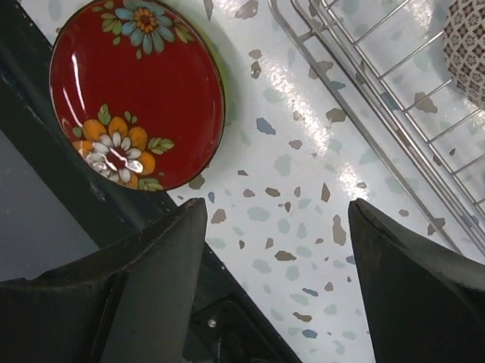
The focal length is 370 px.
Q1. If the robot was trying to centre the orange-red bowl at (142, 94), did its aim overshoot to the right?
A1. yes

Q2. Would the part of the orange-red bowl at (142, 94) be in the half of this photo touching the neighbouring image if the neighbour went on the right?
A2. no

